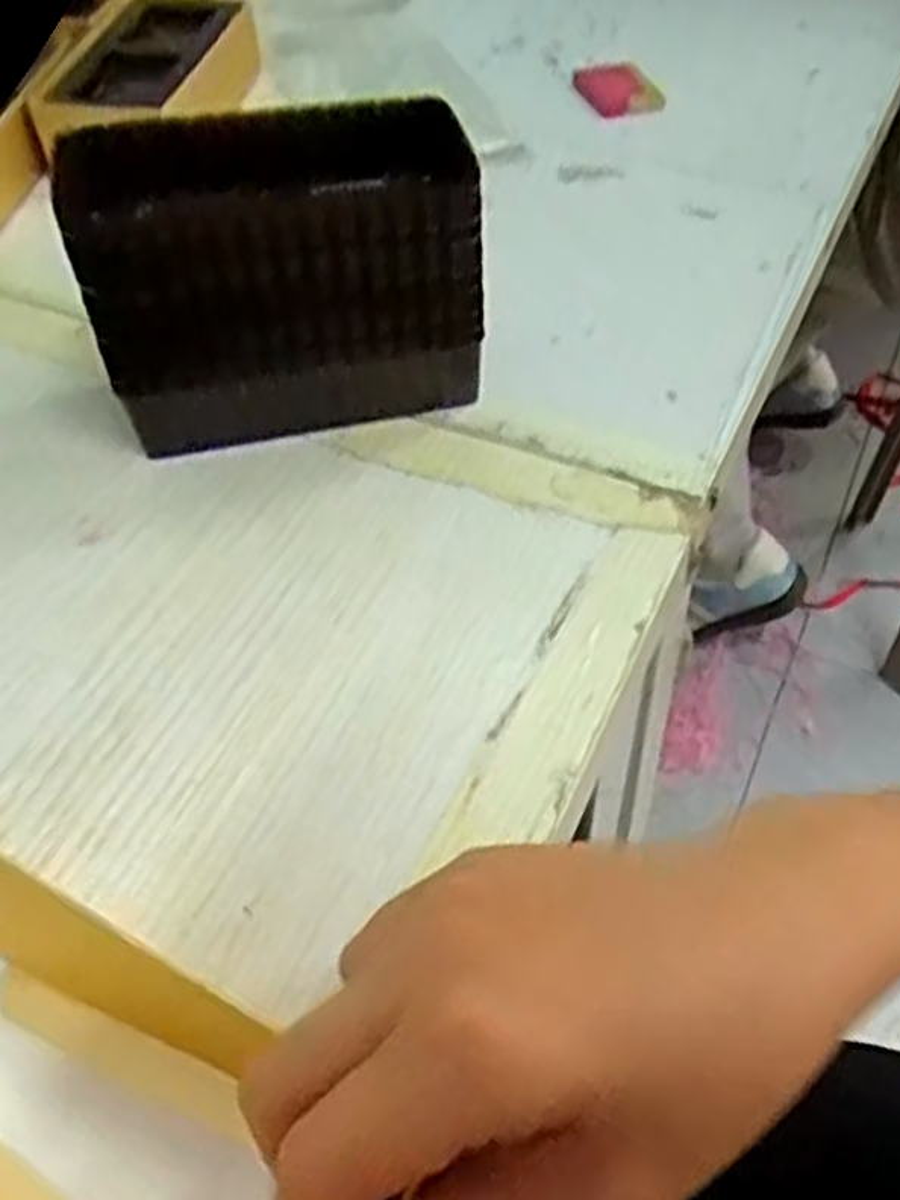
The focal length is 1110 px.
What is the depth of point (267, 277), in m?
0.317
